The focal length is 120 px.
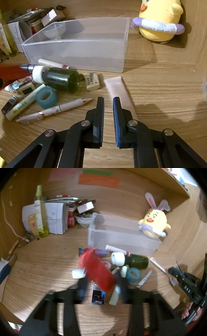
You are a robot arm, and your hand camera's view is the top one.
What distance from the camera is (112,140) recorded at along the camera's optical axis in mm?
139

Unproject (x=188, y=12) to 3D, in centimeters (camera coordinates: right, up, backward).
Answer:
(23.9, 19.6, -21.0)

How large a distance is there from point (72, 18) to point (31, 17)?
174mm

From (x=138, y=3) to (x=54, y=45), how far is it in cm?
33.4

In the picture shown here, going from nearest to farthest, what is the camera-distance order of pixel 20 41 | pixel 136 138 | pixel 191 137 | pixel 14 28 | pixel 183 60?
1. pixel 136 138
2. pixel 191 137
3. pixel 183 60
4. pixel 14 28
5. pixel 20 41

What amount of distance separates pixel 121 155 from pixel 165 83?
149mm

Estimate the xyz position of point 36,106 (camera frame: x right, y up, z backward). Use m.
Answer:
(-0.126, -0.044, -0.190)

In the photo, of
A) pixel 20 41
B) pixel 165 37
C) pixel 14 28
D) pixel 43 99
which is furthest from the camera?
pixel 20 41

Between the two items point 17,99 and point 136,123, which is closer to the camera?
point 136,123

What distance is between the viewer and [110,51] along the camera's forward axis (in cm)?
19.8

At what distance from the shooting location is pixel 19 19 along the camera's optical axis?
0.985 ft

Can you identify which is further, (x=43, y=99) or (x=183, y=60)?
(x=183, y=60)

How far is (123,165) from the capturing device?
0.11 m

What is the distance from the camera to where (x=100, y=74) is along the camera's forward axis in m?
0.23

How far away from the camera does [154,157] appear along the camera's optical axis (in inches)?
1.88

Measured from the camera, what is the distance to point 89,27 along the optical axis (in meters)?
0.32

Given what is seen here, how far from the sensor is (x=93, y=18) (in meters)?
0.30

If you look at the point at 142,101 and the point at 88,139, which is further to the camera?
the point at 142,101

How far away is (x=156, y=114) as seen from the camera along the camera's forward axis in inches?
6.15

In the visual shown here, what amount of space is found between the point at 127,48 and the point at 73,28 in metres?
0.19

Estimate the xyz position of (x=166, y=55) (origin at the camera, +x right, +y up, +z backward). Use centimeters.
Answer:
(16.3, 7.1, -25.9)

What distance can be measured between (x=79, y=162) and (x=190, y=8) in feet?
1.21

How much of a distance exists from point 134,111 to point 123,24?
248mm
